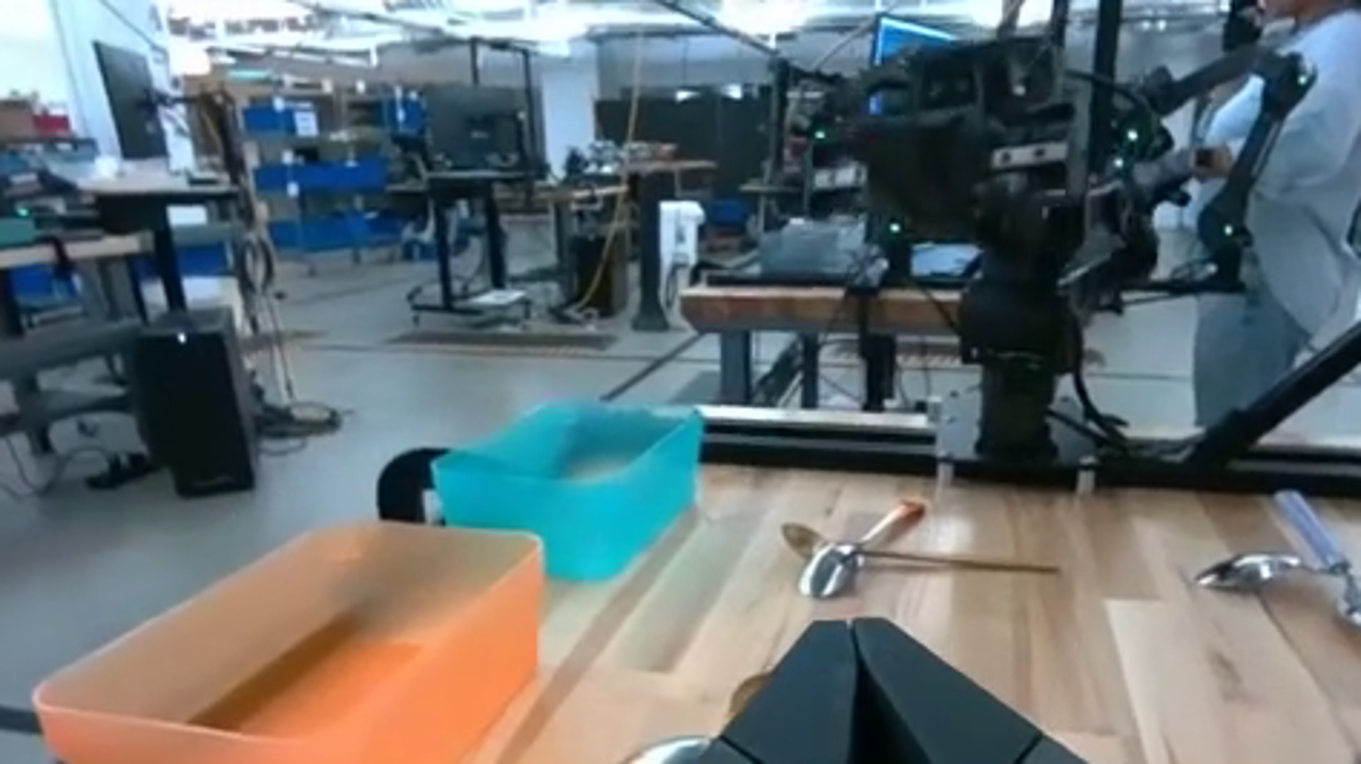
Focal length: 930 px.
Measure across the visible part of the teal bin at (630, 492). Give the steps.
Actual size ≈ 17.9 cm
Edge pixels: (437, 492), (693, 492)
Size in pixels = 693 − 437 = 256 px
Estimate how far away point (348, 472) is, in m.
3.422
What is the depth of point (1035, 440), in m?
0.731
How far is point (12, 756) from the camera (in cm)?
186.2
